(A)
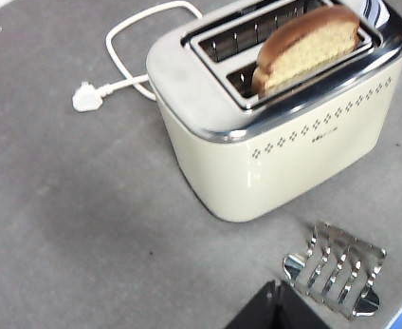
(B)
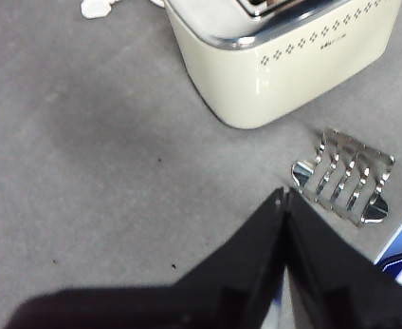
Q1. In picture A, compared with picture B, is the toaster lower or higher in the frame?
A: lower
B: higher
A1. A

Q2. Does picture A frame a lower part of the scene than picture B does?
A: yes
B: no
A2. B

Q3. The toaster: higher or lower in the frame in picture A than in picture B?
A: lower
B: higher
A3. A

